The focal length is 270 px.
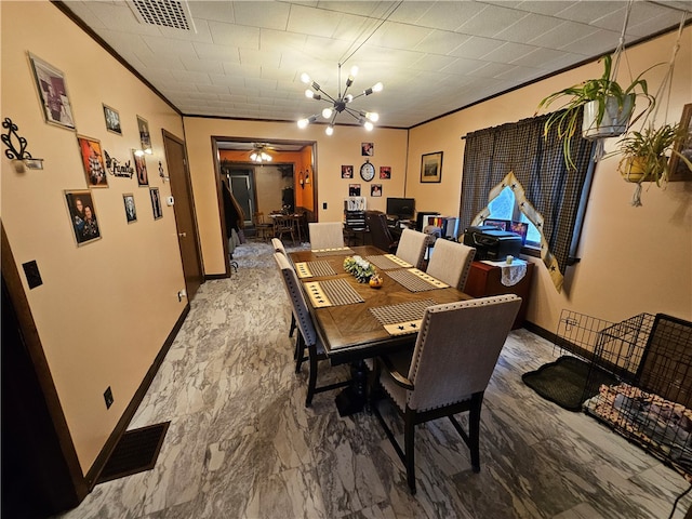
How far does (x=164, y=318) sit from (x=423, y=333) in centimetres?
254

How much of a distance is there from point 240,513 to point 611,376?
283 centimetres

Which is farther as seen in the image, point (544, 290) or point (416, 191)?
point (416, 191)

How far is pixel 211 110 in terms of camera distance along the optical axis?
12.5 ft

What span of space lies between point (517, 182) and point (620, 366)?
187 centimetres

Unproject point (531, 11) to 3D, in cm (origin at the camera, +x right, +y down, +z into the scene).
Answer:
(112, -150, 164)

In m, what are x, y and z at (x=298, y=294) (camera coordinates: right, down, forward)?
(-0.29, 0.21, 1.66)

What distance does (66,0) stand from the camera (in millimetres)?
1491

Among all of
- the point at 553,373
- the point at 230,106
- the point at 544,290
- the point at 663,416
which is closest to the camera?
the point at 663,416

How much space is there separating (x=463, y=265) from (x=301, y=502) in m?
1.75

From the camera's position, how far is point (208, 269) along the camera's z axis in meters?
4.50

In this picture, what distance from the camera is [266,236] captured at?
25.7ft

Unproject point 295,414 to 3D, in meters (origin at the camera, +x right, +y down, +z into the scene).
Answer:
(-0.34, 1.06, 1.86)

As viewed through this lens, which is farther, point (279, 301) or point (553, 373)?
point (279, 301)

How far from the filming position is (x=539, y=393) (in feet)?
6.70

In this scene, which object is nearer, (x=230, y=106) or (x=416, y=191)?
(x=230, y=106)

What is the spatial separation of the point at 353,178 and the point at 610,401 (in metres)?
4.32

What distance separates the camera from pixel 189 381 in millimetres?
2191

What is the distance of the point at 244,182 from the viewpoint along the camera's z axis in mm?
8805

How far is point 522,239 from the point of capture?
2.93m

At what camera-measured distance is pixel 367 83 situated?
112 inches

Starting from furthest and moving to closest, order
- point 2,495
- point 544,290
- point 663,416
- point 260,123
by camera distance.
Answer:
point 260,123 > point 544,290 > point 663,416 > point 2,495

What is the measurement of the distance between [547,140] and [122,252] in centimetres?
370
